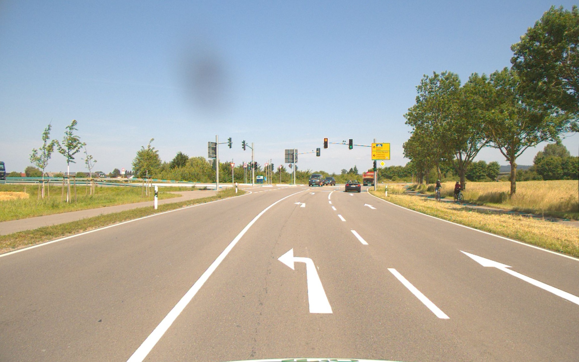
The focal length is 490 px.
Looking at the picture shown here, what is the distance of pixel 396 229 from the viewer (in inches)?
579

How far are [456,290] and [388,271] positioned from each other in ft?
4.92

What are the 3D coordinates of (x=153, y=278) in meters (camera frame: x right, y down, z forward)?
(-2.13, 1.45, 7.36)

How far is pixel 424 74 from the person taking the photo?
50665 millimetres

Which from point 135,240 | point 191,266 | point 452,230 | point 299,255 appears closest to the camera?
point 191,266

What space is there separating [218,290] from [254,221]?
10149 mm

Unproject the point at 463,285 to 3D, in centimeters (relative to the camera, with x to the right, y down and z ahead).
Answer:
(246, 149, 708)

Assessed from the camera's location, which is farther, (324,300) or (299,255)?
(299,255)

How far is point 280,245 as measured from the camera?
11032 mm

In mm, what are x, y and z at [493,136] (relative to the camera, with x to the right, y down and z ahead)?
(14281, -2839, 34868)

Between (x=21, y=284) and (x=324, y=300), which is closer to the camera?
(x=324, y=300)

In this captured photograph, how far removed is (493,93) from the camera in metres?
35.8

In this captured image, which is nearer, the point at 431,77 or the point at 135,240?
the point at 135,240

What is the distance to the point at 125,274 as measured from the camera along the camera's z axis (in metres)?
7.62

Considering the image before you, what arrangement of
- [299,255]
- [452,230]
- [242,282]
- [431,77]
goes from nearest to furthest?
[242,282]
[299,255]
[452,230]
[431,77]

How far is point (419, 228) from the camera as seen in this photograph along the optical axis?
49.7 feet

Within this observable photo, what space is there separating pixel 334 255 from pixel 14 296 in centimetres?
560

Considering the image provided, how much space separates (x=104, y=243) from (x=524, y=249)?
31.2 feet

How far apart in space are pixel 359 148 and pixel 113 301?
5524cm

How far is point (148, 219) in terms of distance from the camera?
17128 mm

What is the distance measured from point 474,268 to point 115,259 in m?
6.38

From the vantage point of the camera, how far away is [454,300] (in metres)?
6.22

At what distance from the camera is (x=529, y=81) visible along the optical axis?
25.8 m
